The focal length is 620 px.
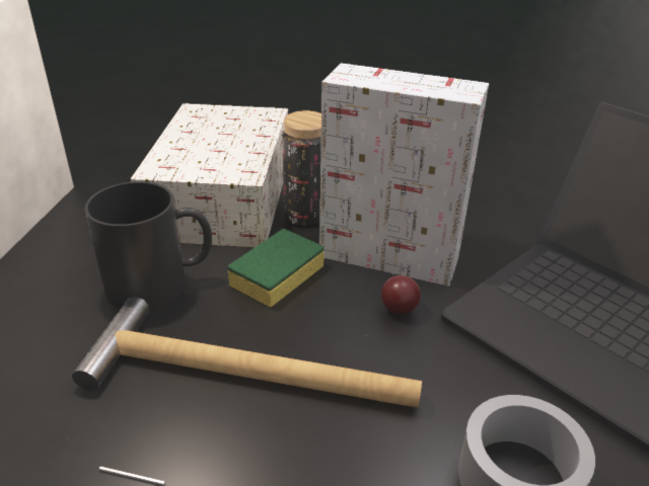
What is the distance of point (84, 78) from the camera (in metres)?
1.27

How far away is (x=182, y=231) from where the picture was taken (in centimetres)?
78.3

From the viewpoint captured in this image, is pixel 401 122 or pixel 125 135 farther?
pixel 125 135

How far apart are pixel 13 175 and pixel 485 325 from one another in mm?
594

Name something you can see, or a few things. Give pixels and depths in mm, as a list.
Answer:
- ball [401, 295]: 662 mm
- mug [141, 245]: 637 mm
- box [398, 168]: 668 mm

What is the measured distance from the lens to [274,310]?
690mm

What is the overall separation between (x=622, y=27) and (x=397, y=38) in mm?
626

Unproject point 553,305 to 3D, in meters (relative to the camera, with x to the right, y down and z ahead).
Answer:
(0.254, 0.069, 0.685)

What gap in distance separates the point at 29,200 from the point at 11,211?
38 mm

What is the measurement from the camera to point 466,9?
5.803ft

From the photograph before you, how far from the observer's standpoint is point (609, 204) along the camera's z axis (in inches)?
28.59

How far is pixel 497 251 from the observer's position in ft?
2.59

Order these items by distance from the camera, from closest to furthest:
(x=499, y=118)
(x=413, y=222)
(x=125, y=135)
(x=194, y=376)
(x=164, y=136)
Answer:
(x=194, y=376), (x=413, y=222), (x=164, y=136), (x=125, y=135), (x=499, y=118)

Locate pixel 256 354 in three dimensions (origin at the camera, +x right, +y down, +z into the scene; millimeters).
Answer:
(-66, 109, 598)

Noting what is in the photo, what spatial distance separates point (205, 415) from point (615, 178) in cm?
52.9

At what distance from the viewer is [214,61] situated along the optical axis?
4.496 ft

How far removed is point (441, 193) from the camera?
66.7cm

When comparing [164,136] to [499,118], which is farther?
[499,118]
